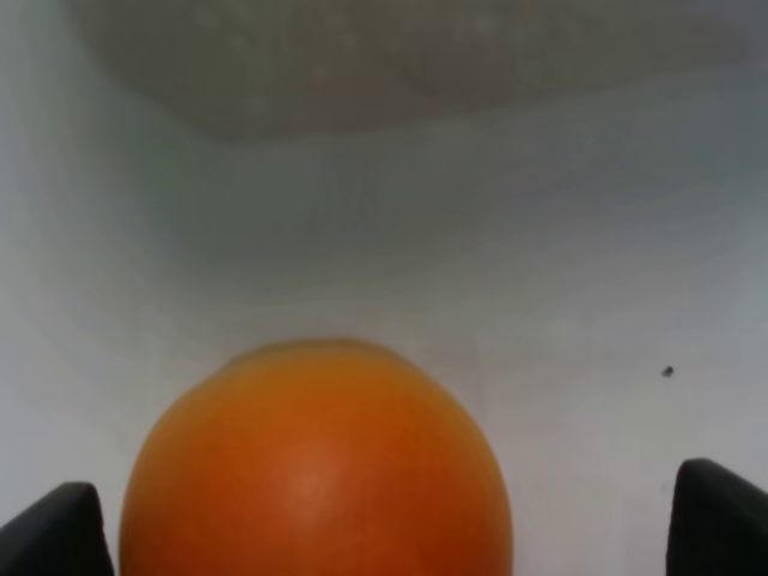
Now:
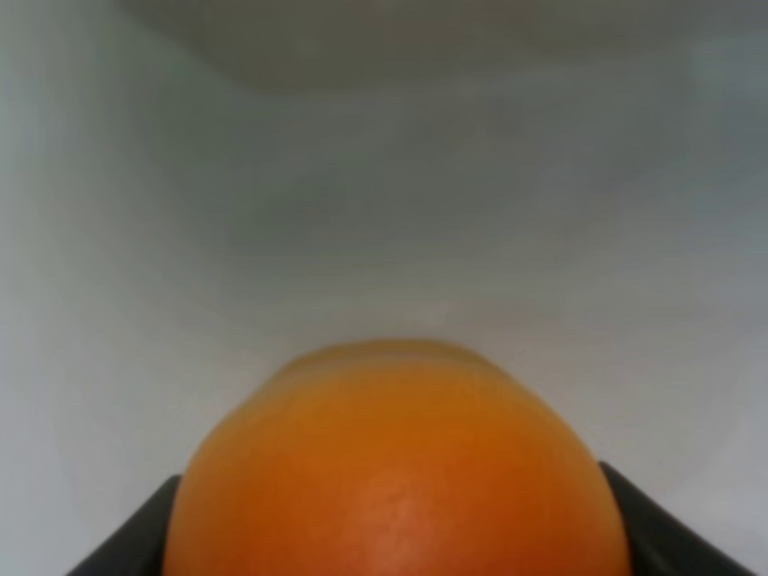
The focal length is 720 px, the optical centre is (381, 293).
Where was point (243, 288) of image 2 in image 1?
[219, 289]
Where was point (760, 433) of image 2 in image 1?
[633, 400]
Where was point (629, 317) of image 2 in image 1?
[526, 309]
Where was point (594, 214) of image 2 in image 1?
[496, 228]
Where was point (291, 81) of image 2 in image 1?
[257, 125]
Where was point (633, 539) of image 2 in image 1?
on the gripper
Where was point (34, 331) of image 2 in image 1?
[47, 326]
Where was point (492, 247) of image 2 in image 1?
[418, 255]
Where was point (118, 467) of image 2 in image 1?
[116, 438]
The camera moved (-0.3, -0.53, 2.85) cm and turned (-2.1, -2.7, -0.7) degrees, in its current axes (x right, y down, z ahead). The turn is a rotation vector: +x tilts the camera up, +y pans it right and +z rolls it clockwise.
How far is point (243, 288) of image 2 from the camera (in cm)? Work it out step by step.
In image 1: (219, 289)
Lens distortion: small
With the camera's turn undone = (219, 289) rotated by (2.1, 2.7, 0.7) degrees = (254, 261)
Parallax in y = 261 - 288 = -27 px
Pixels from centre = 261 - 293 = -32 px
Depth = (focal length * move down - pixels from centre * move ahead) / parallax = (720 * (-0.53) - (-32) * 2.85) / (-27) = (-381.6 - (-91.2)) / (-27) = -290.4 / (-27) = 10.8 cm
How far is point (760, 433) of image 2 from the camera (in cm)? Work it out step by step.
In image 1: (633, 400)
Lens distortion: small
With the camera's turn undone = (633, 400) rotated by (2.1, 2.7, 0.7) degrees = (669, 378)
Parallax in x = 669 - 760 = -91 px
Pixels from centre = 669 - 381 = 288 px
Depth = (focal length * move right - pixels from centre * move ahead) / parallax = (720 * (-0.3) - 288 * 2.85) / (-91) = (-216 - 820.8) / (-91) = -1036.8 / (-91) = 11.4 cm
